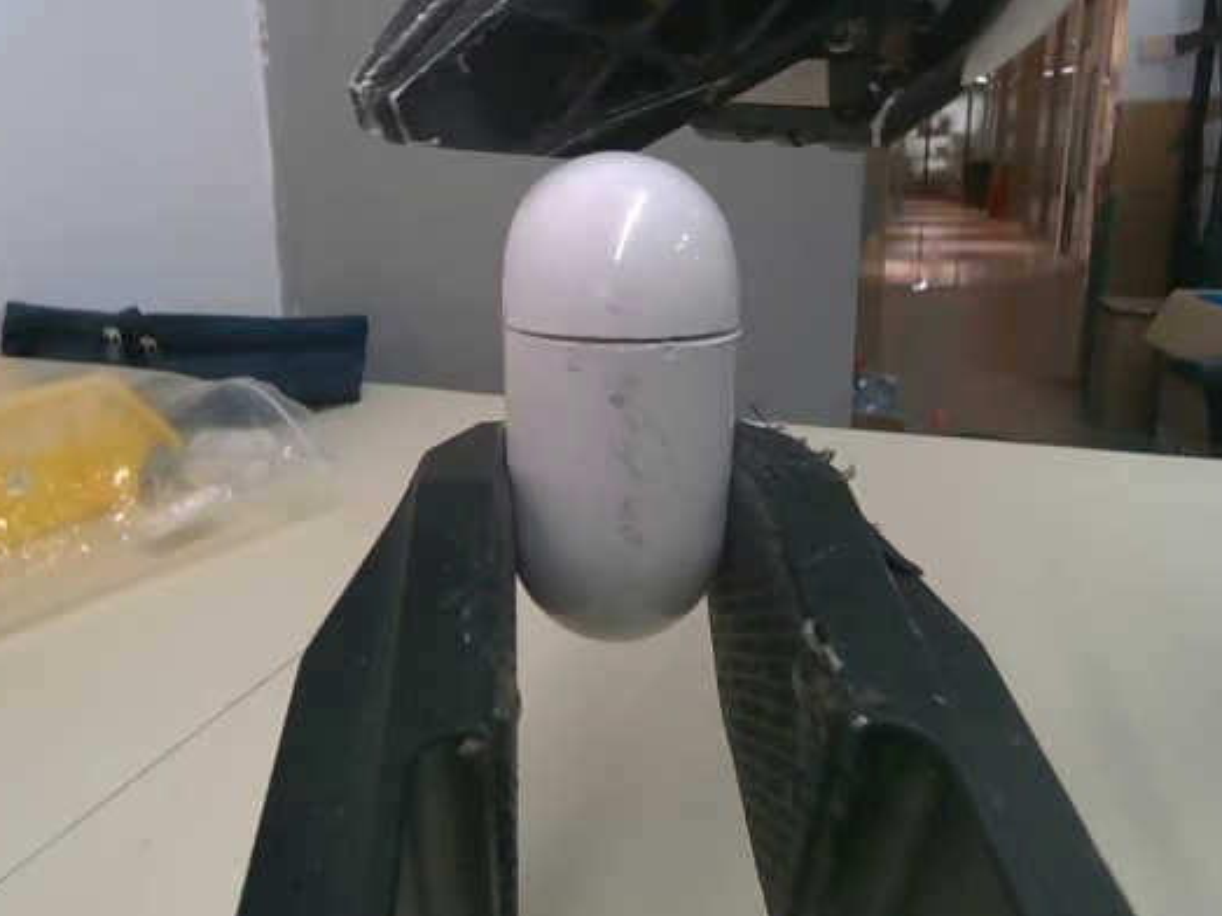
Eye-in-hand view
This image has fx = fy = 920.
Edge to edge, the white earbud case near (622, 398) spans 20 millimeters.
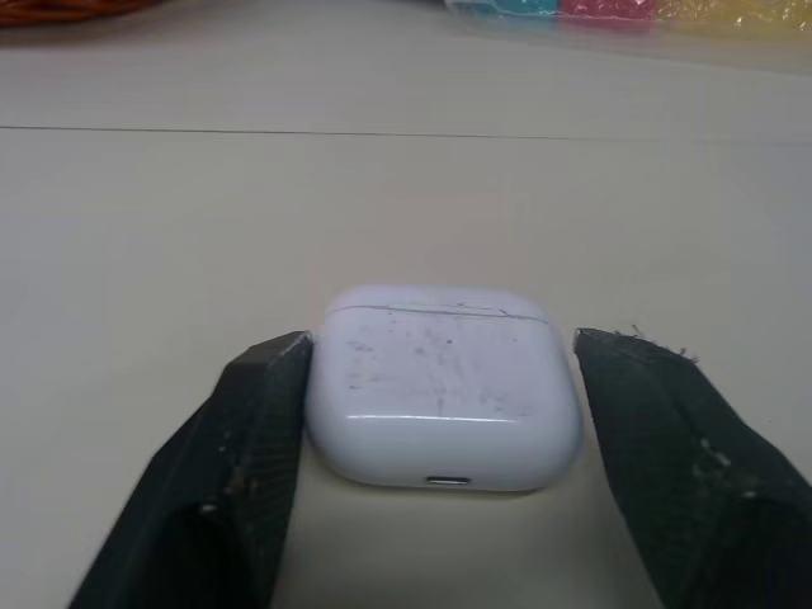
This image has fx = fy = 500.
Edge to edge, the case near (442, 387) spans 49 millimeters.
